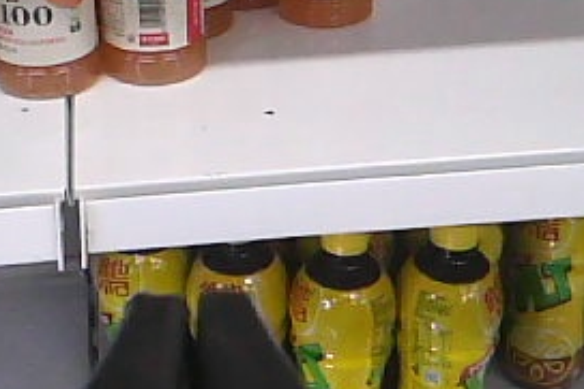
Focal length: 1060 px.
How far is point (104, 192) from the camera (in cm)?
53.2
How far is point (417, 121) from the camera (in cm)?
58.4
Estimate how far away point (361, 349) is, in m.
0.672
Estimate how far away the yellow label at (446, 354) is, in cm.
66.0
